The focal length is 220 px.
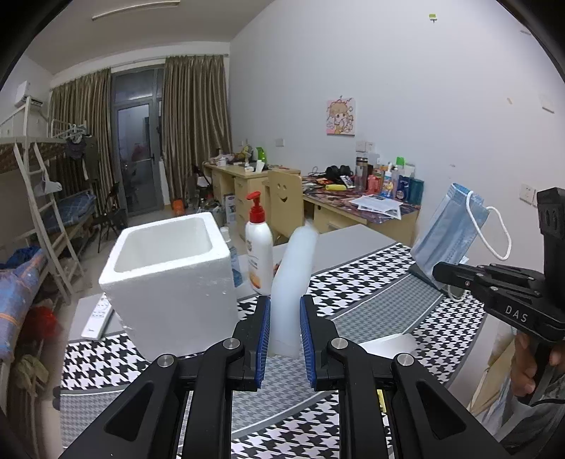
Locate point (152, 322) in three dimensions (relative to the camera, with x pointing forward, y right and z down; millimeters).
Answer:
(235, -173, 101)

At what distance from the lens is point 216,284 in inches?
10.11

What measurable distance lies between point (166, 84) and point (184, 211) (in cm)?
224.9

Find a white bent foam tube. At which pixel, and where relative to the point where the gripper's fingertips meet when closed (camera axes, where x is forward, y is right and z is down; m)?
(292,279), offset (0.003, 0.005, -0.014)

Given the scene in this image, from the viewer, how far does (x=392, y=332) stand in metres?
0.329

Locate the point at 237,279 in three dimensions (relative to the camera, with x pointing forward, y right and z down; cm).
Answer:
(45.2, -10.0, 7.1)

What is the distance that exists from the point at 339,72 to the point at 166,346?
1.910 meters

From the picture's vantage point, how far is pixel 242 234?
2.345m

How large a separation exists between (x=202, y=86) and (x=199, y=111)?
47.7 cm

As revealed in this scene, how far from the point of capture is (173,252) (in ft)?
1.211

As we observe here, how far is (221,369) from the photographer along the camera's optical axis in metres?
0.066

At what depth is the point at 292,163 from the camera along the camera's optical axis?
214.8 cm

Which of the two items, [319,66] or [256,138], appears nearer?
[319,66]

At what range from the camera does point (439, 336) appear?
0.992ft

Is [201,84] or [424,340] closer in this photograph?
[424,340]

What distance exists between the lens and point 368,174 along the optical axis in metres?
1.268

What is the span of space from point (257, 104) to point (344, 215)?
2.339 metres
